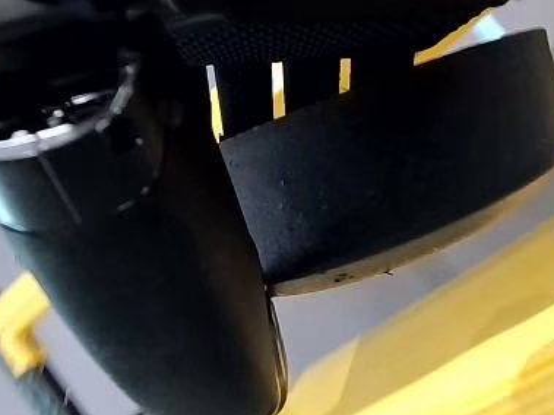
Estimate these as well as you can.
Let me check the distance from the spot at pixel (449, 79) to the spot at pixel (114, 228). Answer in centimeters. Return JSON. -> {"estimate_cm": 6.2}
depth from camera for the spot at pixel (281, 208)
Answer in centimeters. Return JSON. -> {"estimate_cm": 8.3}
closest to cam between the spot at pixel (22, 212) and the spot at pixel (449, 79)? Return JSON. -> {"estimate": "spot at pixel (22, 212)"}
What's the camera depth reading for the spot at pixel (126, 281)? Answer in centimeters. Return JSON. -> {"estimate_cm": 6.4}
How far back from the lens is the spot at pixel (181, 165)? Answer in centimeters. Return JSON. -> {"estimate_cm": 6.3}
How far is the spot at pixel (114, 228) from me, looking through this camera? Answer in centimeters. Return JSON. -> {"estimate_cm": 6.1}
Find the distance between the spot at pixel (143, 224) and the camera. Answer in centimeters. Return JSON. -> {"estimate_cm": 6.1}
